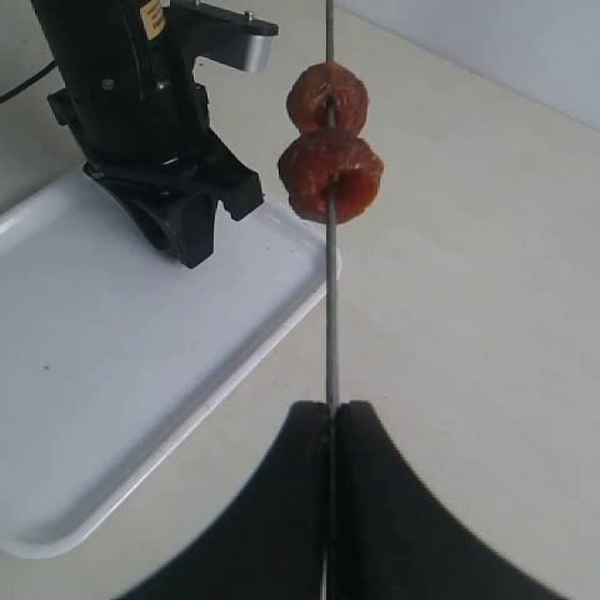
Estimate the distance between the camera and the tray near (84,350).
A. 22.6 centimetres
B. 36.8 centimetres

B

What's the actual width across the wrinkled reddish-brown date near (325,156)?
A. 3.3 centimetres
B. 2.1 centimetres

B

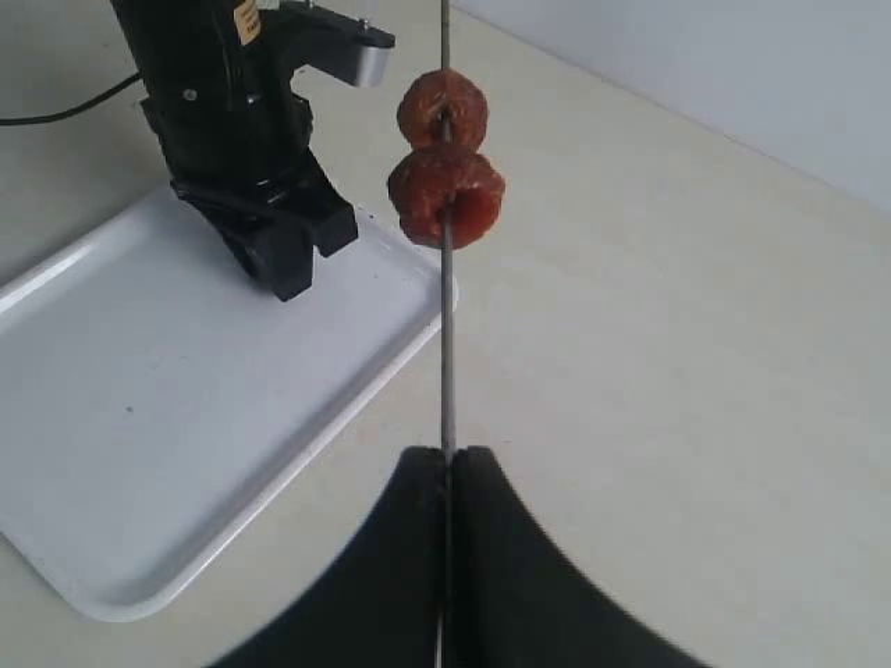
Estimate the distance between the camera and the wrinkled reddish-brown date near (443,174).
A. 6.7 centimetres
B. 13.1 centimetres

B

